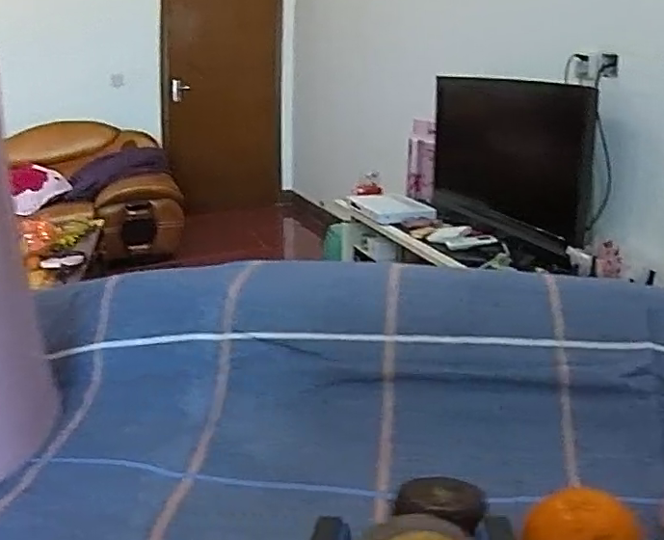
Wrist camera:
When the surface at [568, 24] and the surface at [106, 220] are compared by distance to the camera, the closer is the surface at [568, 24].
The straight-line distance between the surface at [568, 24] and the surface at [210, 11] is 3.03 metres.
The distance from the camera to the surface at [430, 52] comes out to 2.40 metres.
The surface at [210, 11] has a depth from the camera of 3.94 metres.
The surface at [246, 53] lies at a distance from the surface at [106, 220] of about 1.79 metres.
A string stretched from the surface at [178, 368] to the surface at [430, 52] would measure 2.35 metres.
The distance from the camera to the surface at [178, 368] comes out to 0.32 metres.
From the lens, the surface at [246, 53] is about 4.11 metres away.
